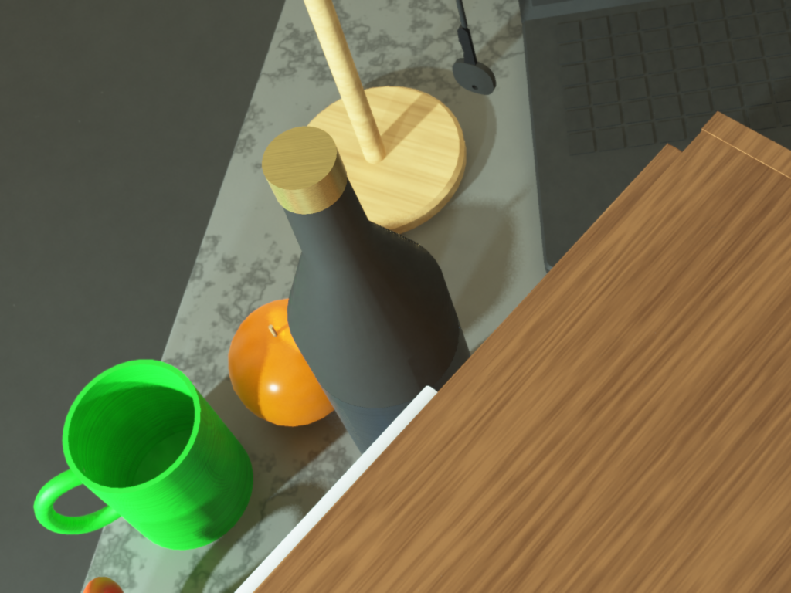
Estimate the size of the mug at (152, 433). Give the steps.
Real size ≈ 10.1 cm
Opposite edges: (138, 531), (163, 362)
Size in the image = √((163 − 138)² + (531 − 362)²) = 171 px
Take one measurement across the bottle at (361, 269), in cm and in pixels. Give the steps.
Real size ≈ 6.6 cm
Opposite edges: (287, 314), (411, 240)
Size in the image = √((411 − 287)² + (314 − 240)²) = 144 px
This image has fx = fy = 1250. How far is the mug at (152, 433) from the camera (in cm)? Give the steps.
Distance from the camera = focal length × real size / size in the image = 1250 × 10.1 / 171 = 73.8 cm
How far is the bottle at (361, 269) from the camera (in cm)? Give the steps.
Distance from the camera = focal length × real size / size in the image = 1250 × 6.6 / 144 = 57.3 cm
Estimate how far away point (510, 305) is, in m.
0.78
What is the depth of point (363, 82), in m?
0.89
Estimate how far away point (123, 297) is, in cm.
167.9
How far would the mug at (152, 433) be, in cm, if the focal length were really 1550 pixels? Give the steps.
Distance from the camera = focal length × real size / size in the image = 1550 × 10.1 / 171 = 91.5 cm
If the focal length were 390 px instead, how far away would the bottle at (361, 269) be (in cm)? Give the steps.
Distance from the camera = focal length × real size / size in the image = 390 × 6.6 / 144 = 17.9 cm
